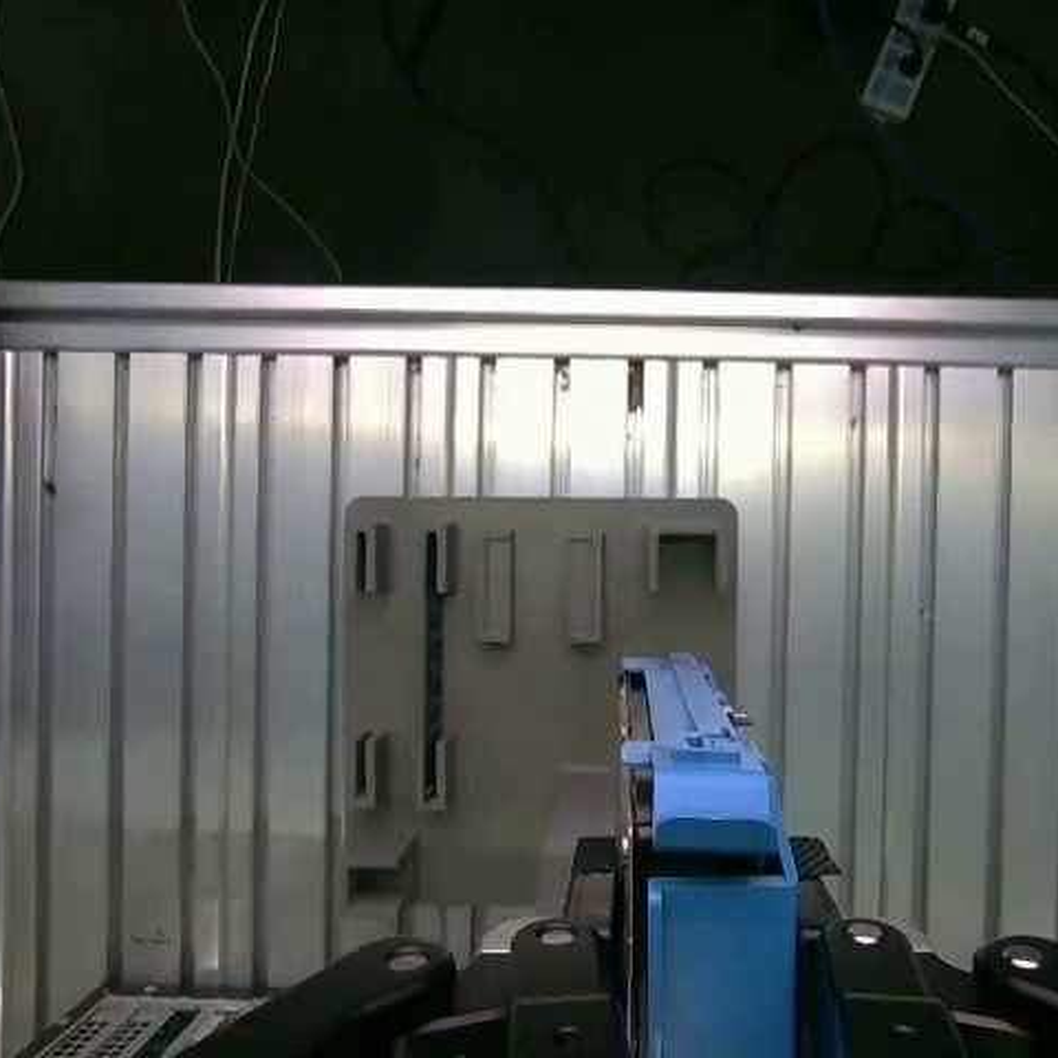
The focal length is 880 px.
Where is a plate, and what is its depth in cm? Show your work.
Location: (543, 660)
Opposite edges: (536, 499), (536, 904)
Apparent size = 904 - 499 = 405 px
Actual size ≈ 21.5 cm
Depth = focal length · actual size / apparent size = 880 · 21.5 / 405 = 46.7 cm
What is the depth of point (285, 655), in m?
0.471
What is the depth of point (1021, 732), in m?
0.470
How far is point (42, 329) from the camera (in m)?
0.471
